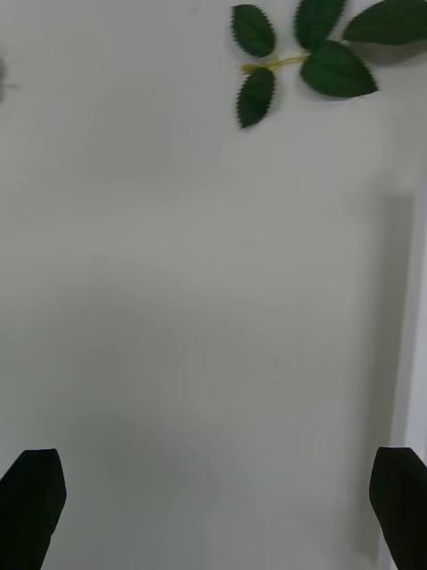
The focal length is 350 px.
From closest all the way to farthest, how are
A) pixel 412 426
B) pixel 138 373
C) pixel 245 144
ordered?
1. pixel 412 426
2. pixel 245 144
3. pixel 138 373

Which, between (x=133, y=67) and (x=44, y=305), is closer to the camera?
(x=133, y=67)

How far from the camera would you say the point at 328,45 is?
0.827 ft

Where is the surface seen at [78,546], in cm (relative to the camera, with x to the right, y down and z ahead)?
(-14.2, 28.3, 37.6)

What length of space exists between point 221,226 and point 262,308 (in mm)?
77

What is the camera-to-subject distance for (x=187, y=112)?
0.302 m

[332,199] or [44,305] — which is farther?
[44,305]

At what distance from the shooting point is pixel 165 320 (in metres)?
0.322

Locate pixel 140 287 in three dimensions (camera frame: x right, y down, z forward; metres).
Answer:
(-0.065, 0.001, 0.329)

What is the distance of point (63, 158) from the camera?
350mm

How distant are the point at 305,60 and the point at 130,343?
0.281 meters

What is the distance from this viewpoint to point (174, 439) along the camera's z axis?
0.326 metres

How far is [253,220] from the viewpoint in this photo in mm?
288

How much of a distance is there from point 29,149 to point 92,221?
112mm

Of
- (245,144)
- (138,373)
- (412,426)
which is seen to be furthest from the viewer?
(138,373)

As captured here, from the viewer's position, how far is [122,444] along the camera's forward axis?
34.7 cm

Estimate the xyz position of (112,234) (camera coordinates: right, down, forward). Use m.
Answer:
(-0.093, -0.049, 0.336)

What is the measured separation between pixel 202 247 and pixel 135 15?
0.721ft

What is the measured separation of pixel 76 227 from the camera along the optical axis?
1.148ft

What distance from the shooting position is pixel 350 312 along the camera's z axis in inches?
10.49

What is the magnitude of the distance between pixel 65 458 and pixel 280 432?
239mm

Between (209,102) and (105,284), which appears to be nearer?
(209,102)

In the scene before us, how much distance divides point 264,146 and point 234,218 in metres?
0.062
